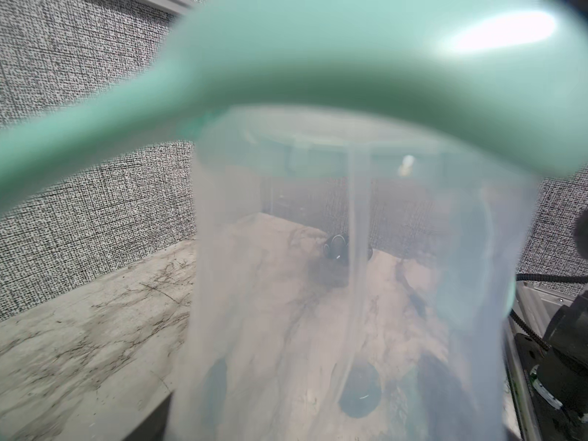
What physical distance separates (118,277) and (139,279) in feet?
0.120

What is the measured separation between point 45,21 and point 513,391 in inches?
32.92

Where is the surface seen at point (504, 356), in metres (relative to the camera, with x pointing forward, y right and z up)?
(0.355, 0.331, -0.201)

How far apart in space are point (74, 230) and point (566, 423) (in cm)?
79.1

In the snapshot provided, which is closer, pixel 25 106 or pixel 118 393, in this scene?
pixel 118 393

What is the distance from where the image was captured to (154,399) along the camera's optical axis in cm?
29.8

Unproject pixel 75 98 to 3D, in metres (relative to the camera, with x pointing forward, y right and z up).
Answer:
(0.451, -0.363, 0.191)

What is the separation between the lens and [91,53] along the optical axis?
0.452m

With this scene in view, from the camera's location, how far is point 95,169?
1.638 feet

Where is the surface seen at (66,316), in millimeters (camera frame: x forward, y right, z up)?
(401, -340, -136)

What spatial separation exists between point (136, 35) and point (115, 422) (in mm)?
581

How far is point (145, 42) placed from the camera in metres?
0.514

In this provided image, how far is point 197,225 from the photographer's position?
0.475m

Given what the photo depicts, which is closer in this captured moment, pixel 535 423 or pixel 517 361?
pixel 535 423

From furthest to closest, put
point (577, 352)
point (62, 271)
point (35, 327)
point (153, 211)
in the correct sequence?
point (153, 211)
point (62, 271)
point (35, 327)
point (577, 352)

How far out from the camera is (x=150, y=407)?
290 millimetres

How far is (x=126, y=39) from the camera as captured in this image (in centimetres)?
48.8

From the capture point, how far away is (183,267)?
528 mm

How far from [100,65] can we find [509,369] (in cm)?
81.3

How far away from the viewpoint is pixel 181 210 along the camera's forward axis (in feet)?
2.165

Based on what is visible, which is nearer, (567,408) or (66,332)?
(567,408)

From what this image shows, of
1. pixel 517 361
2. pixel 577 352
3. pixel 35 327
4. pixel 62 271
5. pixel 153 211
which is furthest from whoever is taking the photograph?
pixel 153 211

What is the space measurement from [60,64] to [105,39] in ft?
0.275
